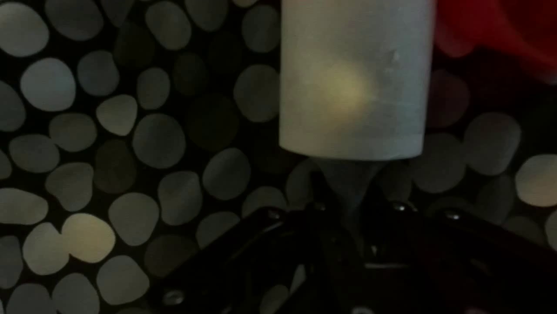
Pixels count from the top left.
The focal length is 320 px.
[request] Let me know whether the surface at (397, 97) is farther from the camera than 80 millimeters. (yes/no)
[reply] yes
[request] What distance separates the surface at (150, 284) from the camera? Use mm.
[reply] 185 millimeters
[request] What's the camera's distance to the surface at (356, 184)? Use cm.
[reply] 14.6 centimeters
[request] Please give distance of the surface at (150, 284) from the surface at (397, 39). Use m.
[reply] 0.180 meters
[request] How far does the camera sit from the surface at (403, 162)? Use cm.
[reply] 16.4 centimeters
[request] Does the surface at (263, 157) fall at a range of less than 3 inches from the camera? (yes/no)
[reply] no
